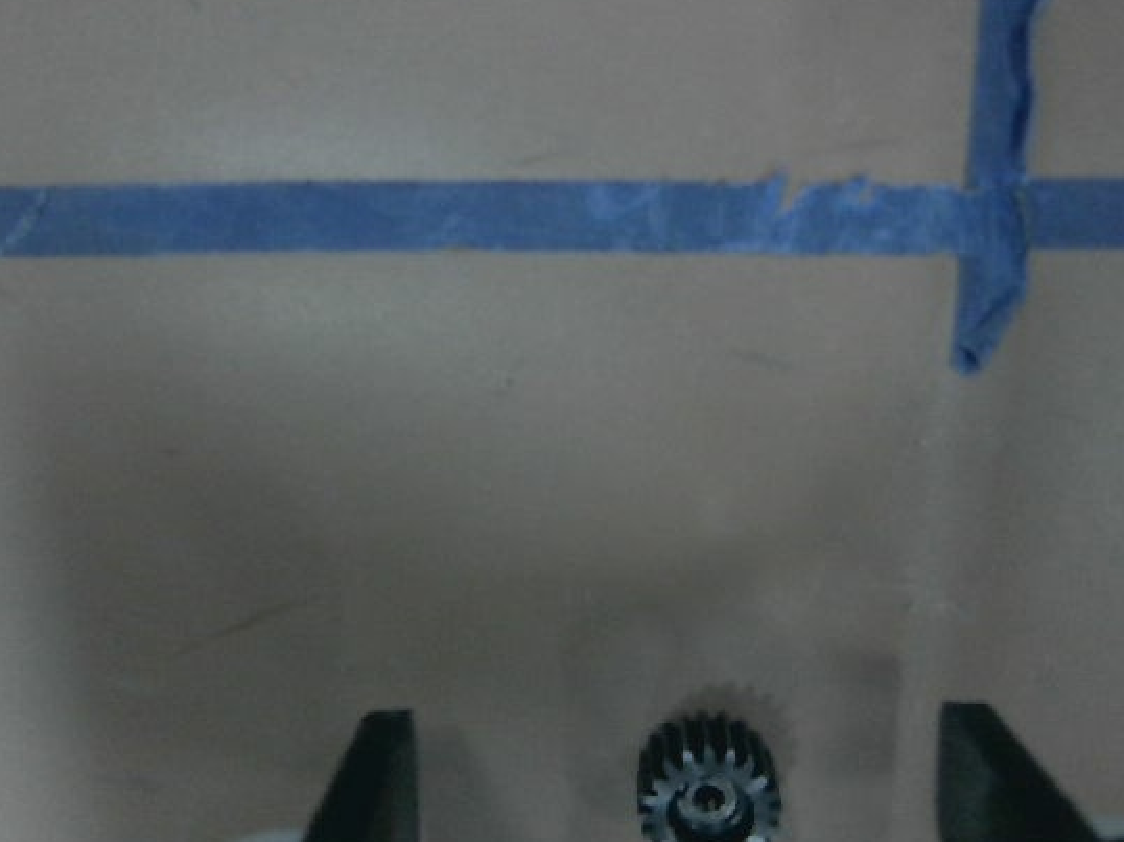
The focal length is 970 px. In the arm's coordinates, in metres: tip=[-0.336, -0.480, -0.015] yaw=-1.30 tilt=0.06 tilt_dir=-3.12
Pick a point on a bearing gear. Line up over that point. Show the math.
Bearing gear: at (709, 799)
Going straight down, the gripper lands at: (672, 737)
Offset right in the image ~ 0.005 m
Offset up in the image ~ -0.005 m
Image right, in the arm's axes = (cos(yaw), sin(yaw)) = (cos(-1.30), sin(-1.30)) = (0.267, -0.964)
Image up, in the arm's axes = (-sin(yaw), cos(yaw)) = (0.964, 0.267)
Move = offset right * image right + offset up * image up = 0.005 * (0.267, -0.964) + (-0.005) * (0.964, 0.267) = (-0.003, -0.006) m
Goal = tip + move = (-0.336, -0.480) + (-0.003, -0.006) = (-0.339, -0.486) m
Distance to move = sqrt((-0.003)**2 + (-0.006)**2) = 0.007 m
Lined up already (within 0.02 m)? 0.007 < 0.02, so yes
